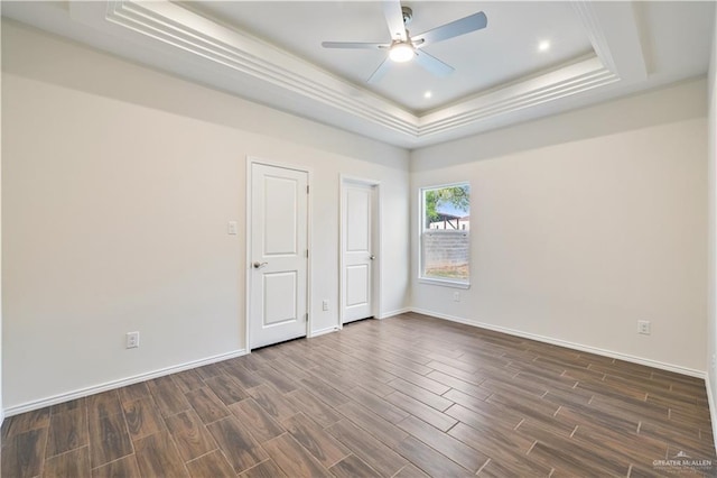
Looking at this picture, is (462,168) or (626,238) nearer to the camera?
(626,238)

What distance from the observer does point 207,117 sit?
3072mm

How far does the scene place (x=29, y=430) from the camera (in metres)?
2.02

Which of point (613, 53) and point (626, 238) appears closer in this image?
point (613, 53)

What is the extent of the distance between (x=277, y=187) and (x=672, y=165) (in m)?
3.91

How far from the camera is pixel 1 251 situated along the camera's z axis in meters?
2.13

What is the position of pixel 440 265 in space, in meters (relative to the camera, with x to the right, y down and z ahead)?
(1.28, 0.41, 4.87)

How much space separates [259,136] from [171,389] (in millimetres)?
2549

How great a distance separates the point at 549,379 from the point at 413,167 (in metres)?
3.49

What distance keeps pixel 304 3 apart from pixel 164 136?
64.7 inches

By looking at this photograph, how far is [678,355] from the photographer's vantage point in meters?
2.88

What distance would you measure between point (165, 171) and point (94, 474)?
221 centimetres

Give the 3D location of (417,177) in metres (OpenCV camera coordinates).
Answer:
(0.96, -0.99, 5.11)

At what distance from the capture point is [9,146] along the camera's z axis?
218cm

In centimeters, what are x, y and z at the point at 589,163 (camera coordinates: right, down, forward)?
(249, -81, 338)

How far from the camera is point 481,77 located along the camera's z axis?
134 inches

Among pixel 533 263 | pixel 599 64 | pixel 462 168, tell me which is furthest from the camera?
pixel 462 168

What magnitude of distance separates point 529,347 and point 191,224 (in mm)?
3788

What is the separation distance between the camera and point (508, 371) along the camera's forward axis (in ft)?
9.45

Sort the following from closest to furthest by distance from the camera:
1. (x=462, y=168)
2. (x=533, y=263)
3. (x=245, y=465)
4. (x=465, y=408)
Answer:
1. (x=245, y=465)
2. (x=465, y=408)
3. (x=533, y=263)
4. (x=462, y=168)

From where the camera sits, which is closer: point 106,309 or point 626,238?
point 106,309

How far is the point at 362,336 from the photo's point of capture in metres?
3.94

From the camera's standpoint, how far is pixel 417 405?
91.0 inches
